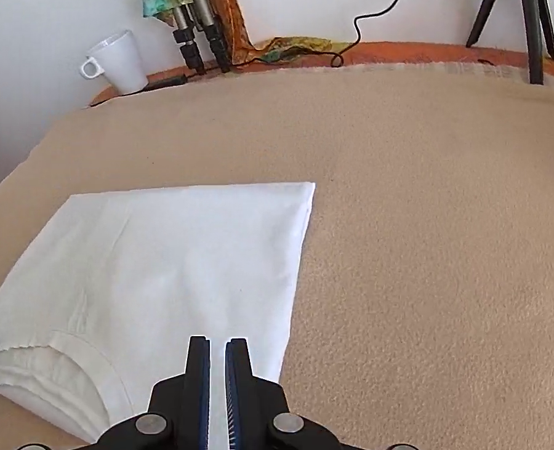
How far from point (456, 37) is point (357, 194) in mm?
329

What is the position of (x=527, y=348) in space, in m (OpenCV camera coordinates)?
(0.139, 0.061, 0.164)

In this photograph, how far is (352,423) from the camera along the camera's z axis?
0.165 metres

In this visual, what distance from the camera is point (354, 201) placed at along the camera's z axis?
26.6 centimetres

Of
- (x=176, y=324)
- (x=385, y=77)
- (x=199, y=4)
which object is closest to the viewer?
(x=176, y=324)

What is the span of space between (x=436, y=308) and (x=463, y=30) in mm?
400

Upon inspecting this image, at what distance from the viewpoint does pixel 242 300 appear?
0.225 m

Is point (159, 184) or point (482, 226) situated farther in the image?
point (159, 184)

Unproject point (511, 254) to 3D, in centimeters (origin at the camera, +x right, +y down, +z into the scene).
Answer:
(14.8, 1.5, 20.5)

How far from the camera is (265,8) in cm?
47.5

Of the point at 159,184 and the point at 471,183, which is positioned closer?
the point at 471,183

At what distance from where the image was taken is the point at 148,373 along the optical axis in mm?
200

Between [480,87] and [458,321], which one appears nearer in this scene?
[458,321]

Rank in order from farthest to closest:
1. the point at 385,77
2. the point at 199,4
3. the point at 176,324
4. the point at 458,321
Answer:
the point at 199,4
the point at 385,77
the point at 176,324
the point at 458,321

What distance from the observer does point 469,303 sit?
19.2 centimetres

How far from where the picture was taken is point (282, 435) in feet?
0.242

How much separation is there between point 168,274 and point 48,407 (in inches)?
4.85

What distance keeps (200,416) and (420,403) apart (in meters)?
0.129

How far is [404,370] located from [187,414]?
134 millimetres

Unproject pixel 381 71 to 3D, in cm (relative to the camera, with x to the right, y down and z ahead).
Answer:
(12.1, -16.9, 39.0)

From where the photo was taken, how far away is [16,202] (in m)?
0.421

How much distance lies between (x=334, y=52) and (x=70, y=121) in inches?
17.16

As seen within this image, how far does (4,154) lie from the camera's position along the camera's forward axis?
38.59 inches
